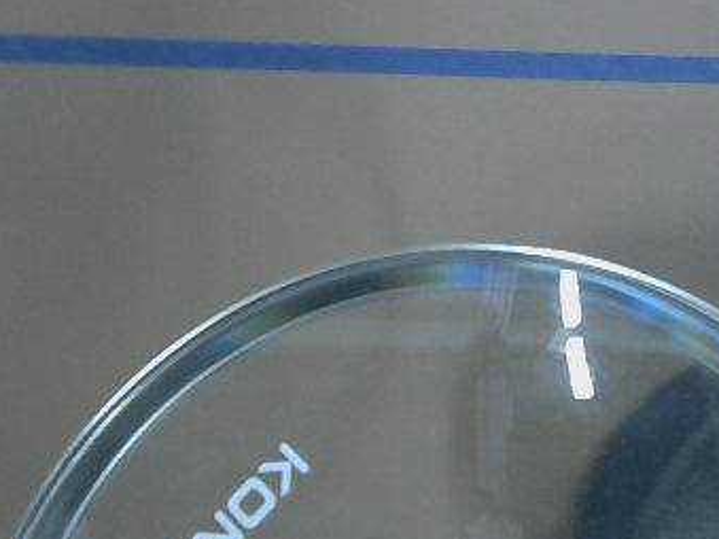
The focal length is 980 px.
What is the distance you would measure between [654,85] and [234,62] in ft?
0.509

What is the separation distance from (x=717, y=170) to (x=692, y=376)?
173mm

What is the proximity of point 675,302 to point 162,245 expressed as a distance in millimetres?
211

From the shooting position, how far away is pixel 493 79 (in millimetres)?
360

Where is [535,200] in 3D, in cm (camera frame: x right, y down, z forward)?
(6.5, -2.6, 36.1)

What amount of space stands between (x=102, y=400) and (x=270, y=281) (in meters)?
0.073

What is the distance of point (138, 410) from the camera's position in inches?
7.72

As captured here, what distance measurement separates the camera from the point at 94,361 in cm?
35.9

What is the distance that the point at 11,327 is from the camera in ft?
1.177

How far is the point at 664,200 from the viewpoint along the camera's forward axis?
0.361m

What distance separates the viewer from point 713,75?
1.184ft

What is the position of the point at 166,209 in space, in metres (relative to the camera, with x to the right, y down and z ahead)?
(-0.069, -0.022, 0.359)

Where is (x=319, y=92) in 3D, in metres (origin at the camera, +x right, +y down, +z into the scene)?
(-0.014, -0.064, 0.360)

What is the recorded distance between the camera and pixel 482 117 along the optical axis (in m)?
0.360

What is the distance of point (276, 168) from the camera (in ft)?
1.180

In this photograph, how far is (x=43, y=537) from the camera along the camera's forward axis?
19.3 centimetres

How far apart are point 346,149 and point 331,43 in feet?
0.127

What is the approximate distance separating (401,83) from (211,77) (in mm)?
69
